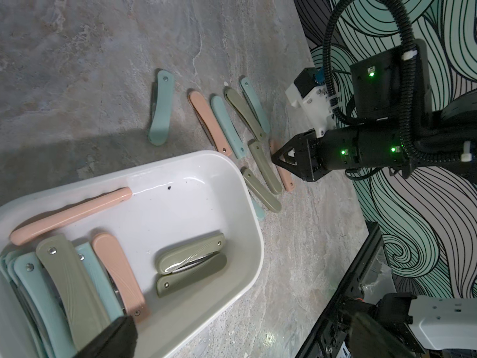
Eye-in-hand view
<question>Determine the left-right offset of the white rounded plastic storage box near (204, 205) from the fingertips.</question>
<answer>0.051 m left</answer>
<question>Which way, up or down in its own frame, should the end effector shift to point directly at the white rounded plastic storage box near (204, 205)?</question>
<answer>down</answer>
